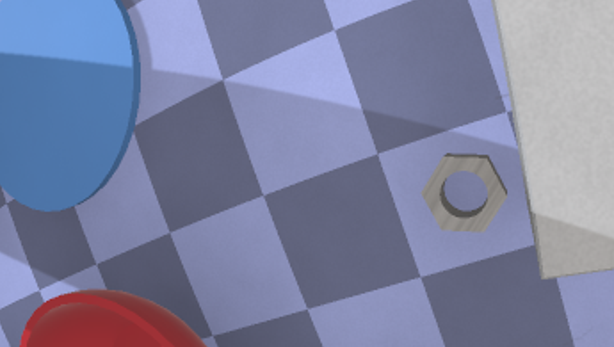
1. How far off is the spot at (520, 333) from whoever took this picture?
147 mm
2. Work out how far the spot at (390, 143) is from the camera's viewpoint.
153 mm
3. Distance to the coaster at (56, 88) exceeds distance to the nut at (452, 214) by how much?
46 mm
4. how far is the coaster at (56, 88) from the spot at (349, 36) in real life
106 mm
5. The spot at (264, 72) to the nut at (452, 214), how far?
68 mm
6. Looking at this photo, what's the depth of the spot at (349, 36)?
154 mm
